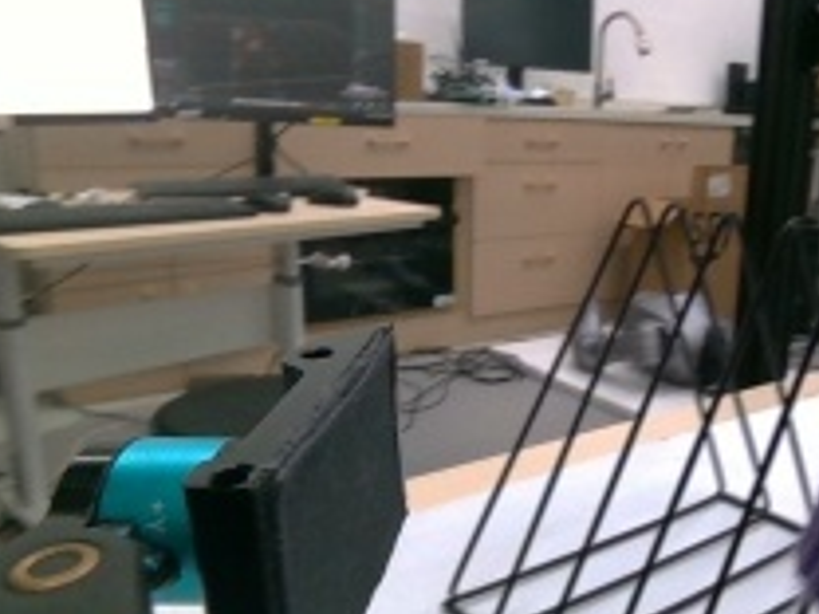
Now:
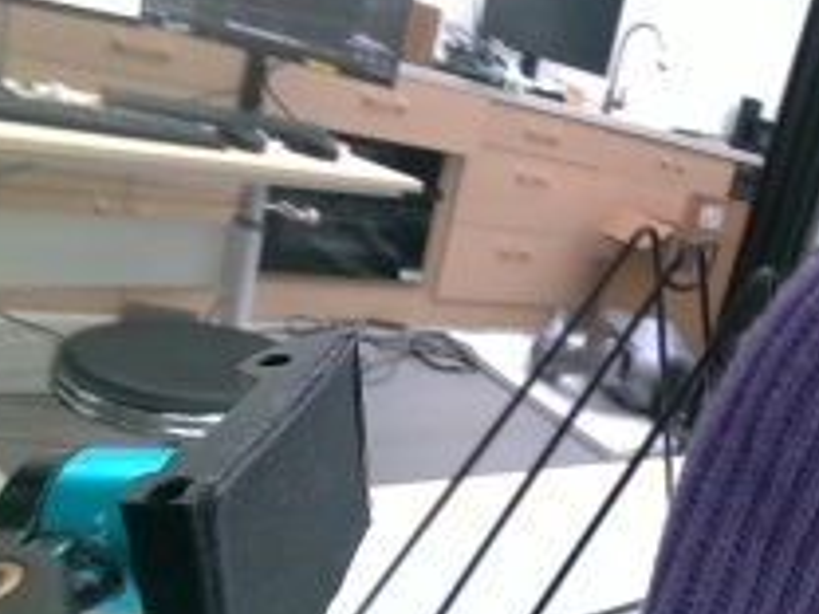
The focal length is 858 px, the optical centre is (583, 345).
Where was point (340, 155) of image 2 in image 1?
[359, 199]
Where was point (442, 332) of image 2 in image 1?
[485, 348]
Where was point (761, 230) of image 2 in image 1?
[763, 189]
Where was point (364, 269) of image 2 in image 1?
[399, 303]
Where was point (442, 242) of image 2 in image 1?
[468, 262]
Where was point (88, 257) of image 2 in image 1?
[151, 340]
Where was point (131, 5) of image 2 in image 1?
[145, 102]
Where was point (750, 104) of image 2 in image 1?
[735, 68]
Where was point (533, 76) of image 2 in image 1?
[521, 87]
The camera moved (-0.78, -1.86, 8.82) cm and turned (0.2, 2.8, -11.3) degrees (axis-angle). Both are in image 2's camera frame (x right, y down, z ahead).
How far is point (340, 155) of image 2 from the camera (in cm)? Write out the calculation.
In image 1: (359, 199)
Lens distortion: small
Without the rotation = (359, 199) rotated by (-0.2, -2.8, 11.3) degrees = (347, 154)
Shift in x = 347 − 340 = 7 px, too small to triangulate
Depth by eye ≈ 170.5 cm
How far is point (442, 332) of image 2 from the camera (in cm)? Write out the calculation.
In image 1: (485, 348)
Lens distortion: small
Without the rotation = (485, 348) rotated by (-0.2, -2.8, 11.3) degrees = (444, 327)
Shift in y = 327 − 332 = -5 px, too small to triangulate
Depth by eye ≈ 304.6 cm
